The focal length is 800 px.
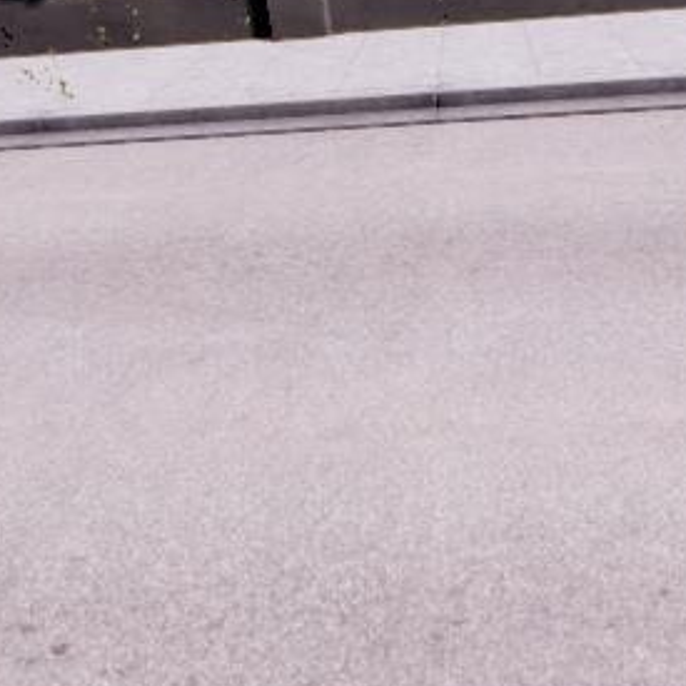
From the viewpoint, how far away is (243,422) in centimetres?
478

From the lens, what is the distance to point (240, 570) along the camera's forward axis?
12.6 feet

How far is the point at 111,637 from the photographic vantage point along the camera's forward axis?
3627mm

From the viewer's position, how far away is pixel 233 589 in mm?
3746

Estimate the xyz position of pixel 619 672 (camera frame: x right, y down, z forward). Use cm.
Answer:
(108, 126, 312)

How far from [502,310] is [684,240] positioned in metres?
1.74

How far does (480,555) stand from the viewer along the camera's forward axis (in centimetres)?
370

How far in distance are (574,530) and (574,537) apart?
5 centimetres

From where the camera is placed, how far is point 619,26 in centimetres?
1133

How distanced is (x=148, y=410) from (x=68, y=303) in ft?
5.89

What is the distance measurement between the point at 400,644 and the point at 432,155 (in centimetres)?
588

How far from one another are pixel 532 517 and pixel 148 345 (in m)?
3.01

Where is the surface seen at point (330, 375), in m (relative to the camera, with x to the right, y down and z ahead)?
(-0.06, 0.19, 5.07)

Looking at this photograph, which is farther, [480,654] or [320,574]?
[320,574]

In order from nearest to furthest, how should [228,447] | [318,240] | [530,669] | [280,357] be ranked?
[530,669] < [228,447] < [280,357] < [318,240]

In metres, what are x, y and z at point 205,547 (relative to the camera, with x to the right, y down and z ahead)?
(-0.64, 0.97, 3.99)

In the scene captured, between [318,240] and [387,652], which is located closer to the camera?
[387,652]

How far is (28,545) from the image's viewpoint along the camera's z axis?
4176 millimetres

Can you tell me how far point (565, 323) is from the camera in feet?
17.2

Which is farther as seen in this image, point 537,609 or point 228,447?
point 228,447

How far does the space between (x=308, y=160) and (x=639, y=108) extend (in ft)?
12.6

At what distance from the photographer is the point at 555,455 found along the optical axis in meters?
4.18

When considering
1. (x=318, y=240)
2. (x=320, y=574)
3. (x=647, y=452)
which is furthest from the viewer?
(x=318, y=240)
